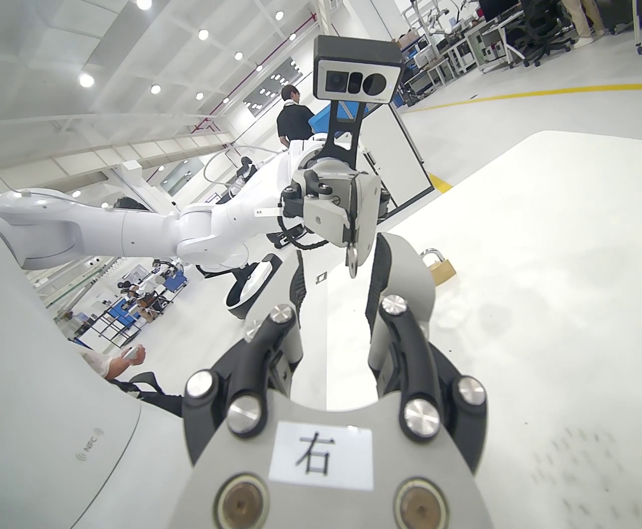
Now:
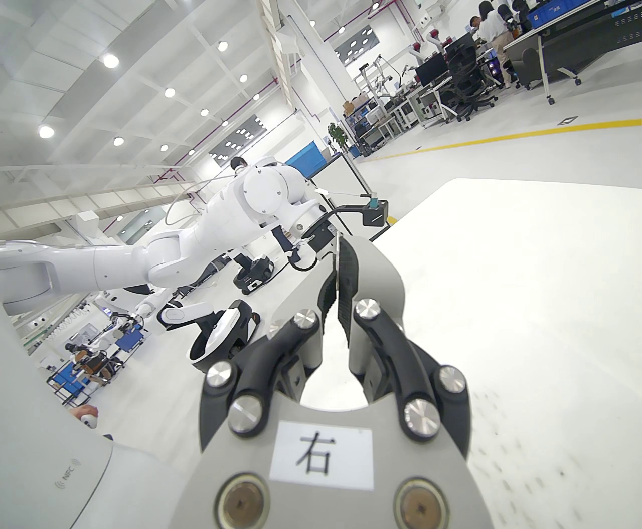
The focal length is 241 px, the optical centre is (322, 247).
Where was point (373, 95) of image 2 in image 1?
[424, 33]
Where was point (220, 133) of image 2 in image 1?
[255, 78]
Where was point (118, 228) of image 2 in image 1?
[160, 177]
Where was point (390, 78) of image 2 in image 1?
[446, 12]
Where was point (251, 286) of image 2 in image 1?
[282, 241]
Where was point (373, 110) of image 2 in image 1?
[423, 50]
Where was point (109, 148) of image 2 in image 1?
[147, 96]
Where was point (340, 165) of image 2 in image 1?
[384, 116]
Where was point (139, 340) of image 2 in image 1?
[183, 283]
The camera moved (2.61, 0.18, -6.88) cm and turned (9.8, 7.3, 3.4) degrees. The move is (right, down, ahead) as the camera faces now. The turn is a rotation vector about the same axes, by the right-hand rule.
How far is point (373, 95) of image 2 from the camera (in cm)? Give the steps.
In image 1: (424, 33)
Lens distortion: too large to triangulate
Depth by eye: about 581.0 cm
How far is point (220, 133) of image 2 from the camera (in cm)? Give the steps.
In image 1: (255, 78)
Lens distortion: small
With the camera's turn undone = (255, 78) rotated by (-9.8, -7.3, -3.4) degrees = (220, 132)
Shift in y = 132 - 133 = -1 px, too small to triangulate
Depth by eye: about 636.8 cm
